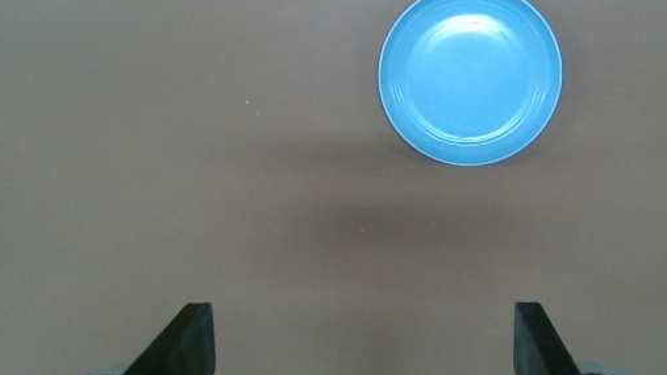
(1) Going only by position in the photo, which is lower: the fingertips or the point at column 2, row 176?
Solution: the fingertips
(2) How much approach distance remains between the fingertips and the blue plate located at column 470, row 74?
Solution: 410mm
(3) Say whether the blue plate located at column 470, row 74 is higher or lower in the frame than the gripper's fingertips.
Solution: higher
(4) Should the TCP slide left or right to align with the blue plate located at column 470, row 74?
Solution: right
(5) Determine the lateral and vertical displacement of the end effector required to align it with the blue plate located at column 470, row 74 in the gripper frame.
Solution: 90mm right, then 79mm up
